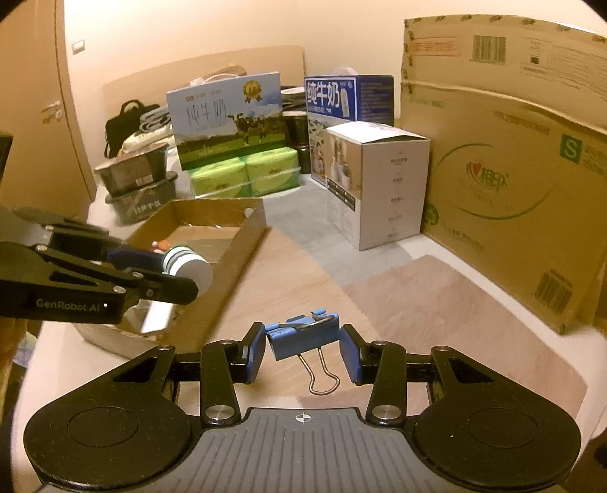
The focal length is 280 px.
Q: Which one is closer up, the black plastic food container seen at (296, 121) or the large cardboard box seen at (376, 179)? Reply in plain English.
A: I'd say the large cardboard box.
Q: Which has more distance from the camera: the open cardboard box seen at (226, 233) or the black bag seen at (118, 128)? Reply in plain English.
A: Looks like the black bag.
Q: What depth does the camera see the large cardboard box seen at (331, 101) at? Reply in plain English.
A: Roughly 51.7 centimetres.
